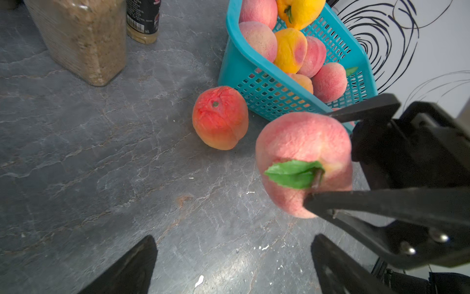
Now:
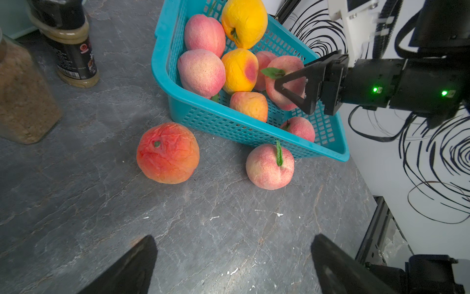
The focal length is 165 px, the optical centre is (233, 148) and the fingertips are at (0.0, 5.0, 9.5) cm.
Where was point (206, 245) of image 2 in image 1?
[242, 216]
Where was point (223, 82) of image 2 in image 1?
[274, 58]
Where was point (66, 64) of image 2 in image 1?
[137, 14]
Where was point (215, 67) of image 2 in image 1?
[271, 40]
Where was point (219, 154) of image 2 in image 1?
[257, 133]
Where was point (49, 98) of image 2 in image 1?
[123, 43]
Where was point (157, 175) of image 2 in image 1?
[212, 135]
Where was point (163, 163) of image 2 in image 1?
[221, 123]
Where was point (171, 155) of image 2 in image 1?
[229, 116]
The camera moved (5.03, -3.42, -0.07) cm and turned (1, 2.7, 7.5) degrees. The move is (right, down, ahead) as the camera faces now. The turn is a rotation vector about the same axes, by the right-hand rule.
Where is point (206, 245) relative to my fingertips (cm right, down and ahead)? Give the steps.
Match in image 1: (242, 216)
Lens distortion: small
With the camera's turn undone = (242, 216) rotated by (-1, -2.7, -7.5) degrees = (243, 218)
Disparity in x = 243 - 206 = 37 px
Pixels from centre = 243 - 233 = 10 px
Depth = (focal length * move right - pixels from centre * move ahead) / disparity = (165 * 5.03 - 10 * (-0.07)) / 37 = (829.95 - (-0.7)) / 37 = 830.65 / 37 = 22.4 cm
Right of the camera: about -3.6 cm
Down from the camera: about 12.3 cm
From the fingertips = (right, down, depth) - fingertips = (-3.6, 12.3, 22.4) - (0.0, 5.0, 9.5) = (-3.6, 7.3, 12.9) cm
Between the fingers? no
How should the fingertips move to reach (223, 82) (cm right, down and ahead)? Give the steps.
Match in image 1: (274, 58)
Lens distortion: small
With the camera's turn undone = (274, 58) rotated by (-1, -2.7, -7.5) degrees = (254, 58)
Disparity in x = 254 - 223 = 31 px
Pixels from centre = 254 - 233 = 21 px
Depth = (focal length * move right - pixels from centre * move ahead) / disparity = (165 * 5.03 - 21 * (-0.07)) / 31 = (829.95 - (-1.47)) / 31 = 831.42 / 31 = 26.8 cm
Right of the camera: about -1.6 cm
Down from the camera: about -10.1 cm
From the fingertips = (right, down, depth) - fingertips = (-1.6, -10.1, 26.8) - (0.0, 5.0, 9.5) = (-1.6, -15.1, 17.3) cm
Between the fingers? no
